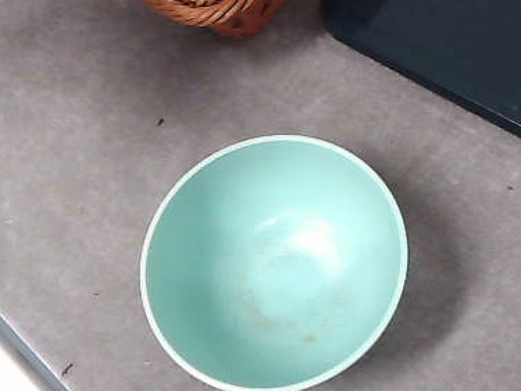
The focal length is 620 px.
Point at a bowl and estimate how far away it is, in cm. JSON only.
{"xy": [274, 265], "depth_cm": 33.2}
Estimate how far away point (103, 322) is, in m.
0.36
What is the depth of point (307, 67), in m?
0.36
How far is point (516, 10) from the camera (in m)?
0.33
